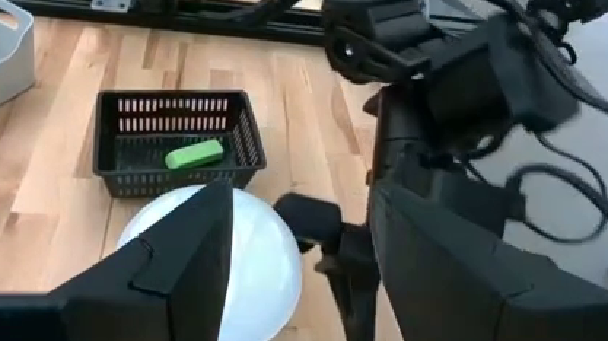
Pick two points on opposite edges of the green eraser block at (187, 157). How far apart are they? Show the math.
Physical span ≈ 5.8 cm
Edges: (167, 163), (222, 148)
Apparent span = √((222 - 167)² + (163 - 148)²) = 57 px
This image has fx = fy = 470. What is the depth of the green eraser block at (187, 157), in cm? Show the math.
Depth = focal length × physical span / apparent span = 470 × 5.8 / 57 = 47.8 cm
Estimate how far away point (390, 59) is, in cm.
31.5
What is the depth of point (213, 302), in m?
0.084
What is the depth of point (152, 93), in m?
0.492
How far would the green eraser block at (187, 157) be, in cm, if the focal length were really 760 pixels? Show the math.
Depth = focal length × physical span / apparent span = 760 × 5.8 / 57 = 77.3 cm
